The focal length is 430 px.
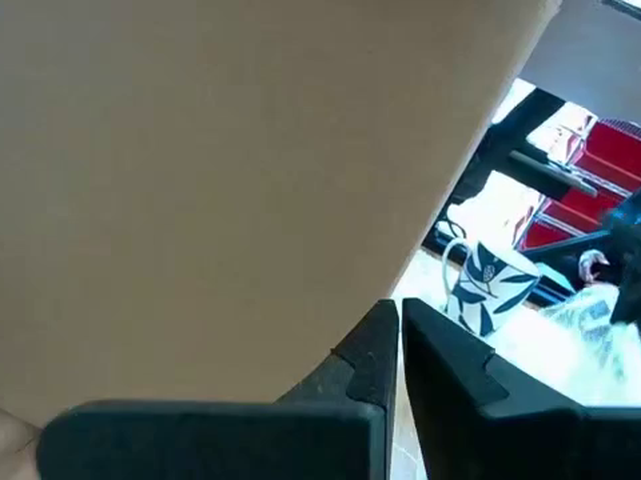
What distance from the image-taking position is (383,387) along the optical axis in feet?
0.20

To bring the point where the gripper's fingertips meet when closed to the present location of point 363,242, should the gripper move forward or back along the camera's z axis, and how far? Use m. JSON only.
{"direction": "forward", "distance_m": 0.039}

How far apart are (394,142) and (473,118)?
25 mm

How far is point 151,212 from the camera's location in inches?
6.34

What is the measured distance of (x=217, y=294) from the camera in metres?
0.17

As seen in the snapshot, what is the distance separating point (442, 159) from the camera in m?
0.13

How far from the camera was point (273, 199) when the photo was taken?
0.15 metres

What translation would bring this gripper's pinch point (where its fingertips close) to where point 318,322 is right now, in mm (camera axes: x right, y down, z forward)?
(-18, 10, 53)

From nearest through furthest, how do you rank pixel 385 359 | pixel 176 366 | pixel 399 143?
pixel 385 359
pixel 399 143
pixel 176 366

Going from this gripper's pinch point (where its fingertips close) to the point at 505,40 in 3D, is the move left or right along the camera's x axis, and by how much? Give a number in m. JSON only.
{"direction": "right", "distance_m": 0.035}

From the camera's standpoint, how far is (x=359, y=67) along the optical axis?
0.423 feet

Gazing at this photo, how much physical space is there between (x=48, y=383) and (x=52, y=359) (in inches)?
0.60

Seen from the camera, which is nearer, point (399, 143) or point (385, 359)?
point (385, 359)

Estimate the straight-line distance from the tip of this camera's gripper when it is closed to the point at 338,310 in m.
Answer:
0.05

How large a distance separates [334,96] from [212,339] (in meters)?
0.10

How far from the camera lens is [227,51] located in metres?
0.14

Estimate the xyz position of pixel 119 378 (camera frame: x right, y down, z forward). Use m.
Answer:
(-0.088, 0.061, 0.194)

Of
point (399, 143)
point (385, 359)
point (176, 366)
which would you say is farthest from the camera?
point (176, 366)

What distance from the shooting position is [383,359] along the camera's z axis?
0.230 ft

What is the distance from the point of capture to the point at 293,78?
13.4cm

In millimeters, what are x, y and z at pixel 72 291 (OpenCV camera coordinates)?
(-101, 21, 182)

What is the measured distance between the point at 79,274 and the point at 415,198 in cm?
13.5

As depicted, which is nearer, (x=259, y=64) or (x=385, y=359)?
(x=385, y=359)

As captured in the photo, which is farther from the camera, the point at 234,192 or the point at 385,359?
the point at 234,192

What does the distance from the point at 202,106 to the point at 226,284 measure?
6.4cm

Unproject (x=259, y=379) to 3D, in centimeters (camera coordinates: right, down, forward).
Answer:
(-2.5, 5.7, 17.8)

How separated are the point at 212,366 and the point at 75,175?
90 millimetres
